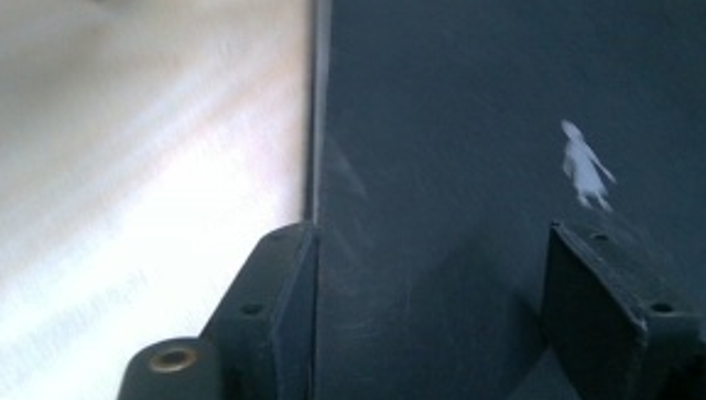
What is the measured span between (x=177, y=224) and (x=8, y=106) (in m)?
0.05

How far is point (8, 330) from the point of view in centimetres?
11.7

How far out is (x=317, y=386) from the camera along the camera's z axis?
0.10 metres

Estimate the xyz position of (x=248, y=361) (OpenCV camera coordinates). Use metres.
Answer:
(-0.014, 0.021, 0.069)

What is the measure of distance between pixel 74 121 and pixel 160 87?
2.5cm

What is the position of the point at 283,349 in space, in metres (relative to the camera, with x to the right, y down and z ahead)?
(-0.010, 0.021, 0.074)

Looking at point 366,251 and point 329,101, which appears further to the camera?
point 329,101

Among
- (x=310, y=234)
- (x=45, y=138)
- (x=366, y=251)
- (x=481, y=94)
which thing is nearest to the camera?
(x=310, y=234)

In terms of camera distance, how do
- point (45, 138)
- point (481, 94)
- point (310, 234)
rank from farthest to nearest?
1. point (481, 94)
2. point (45, 138)
3. point (310, 234)

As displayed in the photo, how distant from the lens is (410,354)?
104mm

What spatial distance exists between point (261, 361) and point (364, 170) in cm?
7.4

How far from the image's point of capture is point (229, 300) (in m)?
0.08

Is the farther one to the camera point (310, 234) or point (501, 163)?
point (501, 163)

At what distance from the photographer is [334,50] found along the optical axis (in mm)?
164

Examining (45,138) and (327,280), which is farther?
(45,138)

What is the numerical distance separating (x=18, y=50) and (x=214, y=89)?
51 millimetres

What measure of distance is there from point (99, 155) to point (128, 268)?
0.03 meters

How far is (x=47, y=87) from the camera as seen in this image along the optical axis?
147 mm

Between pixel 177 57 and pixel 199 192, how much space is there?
0.05 metres

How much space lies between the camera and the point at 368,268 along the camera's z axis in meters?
0.12

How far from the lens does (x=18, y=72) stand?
14.7 cm

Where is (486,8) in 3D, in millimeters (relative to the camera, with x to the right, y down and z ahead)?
(46, -65, 183)

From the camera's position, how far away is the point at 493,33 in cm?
17.8
